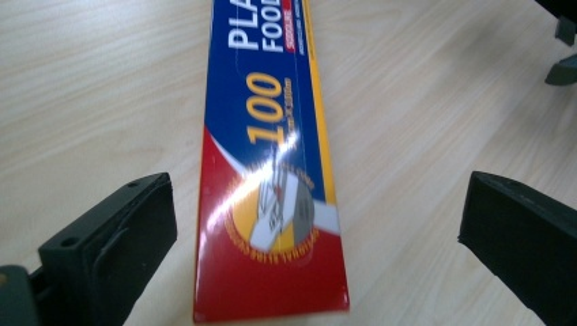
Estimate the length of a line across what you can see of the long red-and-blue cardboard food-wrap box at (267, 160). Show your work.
Real size ≈ 6.6 cm
Opposite edges: (202, 160), (330, 160)
Size in pixels = 330 - 202 = 128 px
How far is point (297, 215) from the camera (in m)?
0.141
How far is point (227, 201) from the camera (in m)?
0.137
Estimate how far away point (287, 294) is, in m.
0.126
